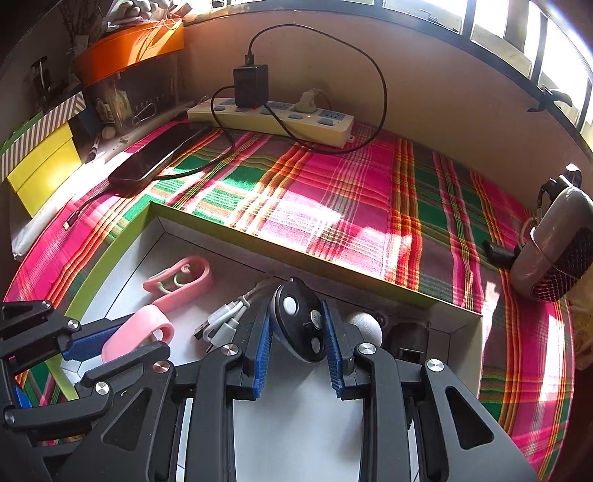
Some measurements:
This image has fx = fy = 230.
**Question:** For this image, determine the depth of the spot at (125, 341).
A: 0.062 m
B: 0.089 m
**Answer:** B

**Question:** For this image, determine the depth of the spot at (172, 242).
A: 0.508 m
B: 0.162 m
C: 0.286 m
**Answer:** B

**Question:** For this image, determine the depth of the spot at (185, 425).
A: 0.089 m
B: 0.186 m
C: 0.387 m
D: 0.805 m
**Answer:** A

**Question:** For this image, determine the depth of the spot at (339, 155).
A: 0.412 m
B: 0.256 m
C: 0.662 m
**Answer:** B

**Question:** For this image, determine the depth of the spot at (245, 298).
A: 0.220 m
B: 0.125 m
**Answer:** B

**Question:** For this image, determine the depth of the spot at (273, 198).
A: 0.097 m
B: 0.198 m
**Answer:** B

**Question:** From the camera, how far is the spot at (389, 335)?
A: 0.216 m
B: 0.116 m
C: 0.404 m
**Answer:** B

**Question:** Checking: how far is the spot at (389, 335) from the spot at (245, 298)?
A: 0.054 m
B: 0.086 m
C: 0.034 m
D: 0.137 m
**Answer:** B

